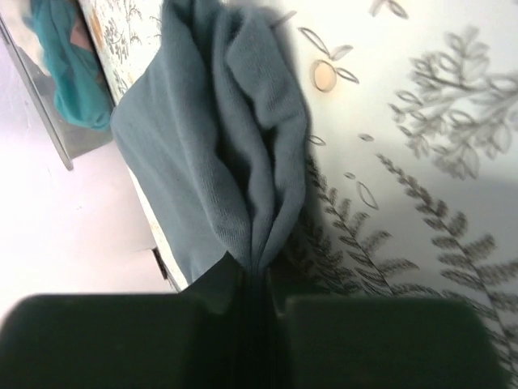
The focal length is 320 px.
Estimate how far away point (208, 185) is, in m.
0.107
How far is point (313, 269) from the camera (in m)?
0.128
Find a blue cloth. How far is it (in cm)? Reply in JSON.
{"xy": [82, 97], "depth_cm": 43.7}
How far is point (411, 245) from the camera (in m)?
0.080
